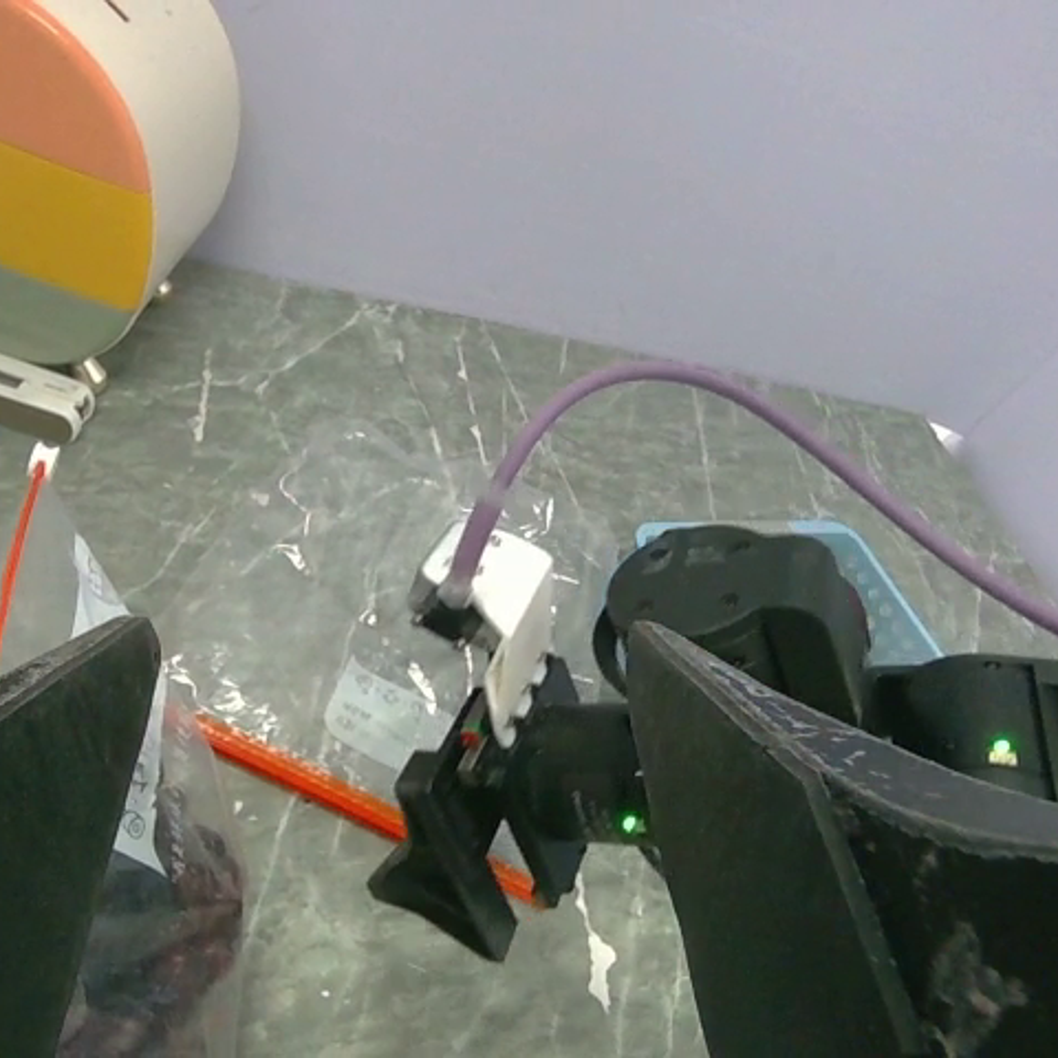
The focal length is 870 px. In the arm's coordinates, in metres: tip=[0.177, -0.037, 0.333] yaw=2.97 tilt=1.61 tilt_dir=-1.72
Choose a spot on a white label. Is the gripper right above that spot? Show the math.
White label: pixel (378, 717)
Where the gripper would land: (209, 1004)
Gap right in the image ~ 0.079 m
Gap up in the image ~ 0.181 m
Image right, in the arm's axes = (cos(yaw), sin(yaw)) = (cos(2.97), sin(2.97)) = (-0.985, 0.171)
Image up, in the arm's axes = (-sin(yaw), cos(yaw)) = (-0.171, -0.985)
Move = gap right * image right + gap up * image up = 0.079 * (-0.985, 0.171) + 0.181 * (-0.171, -0.985) = (-0.109, -0.165) m
Goal = tip + move = (0.177, -0.037) + (-0.109, -0.165) = (0.068, -0.202) m
Distance to move = sqrt((-0.109)**2 + (-0.165)**2) = 0.198 m
Lined up (within 0.02 m)? 0.198 >= 0.02, so no
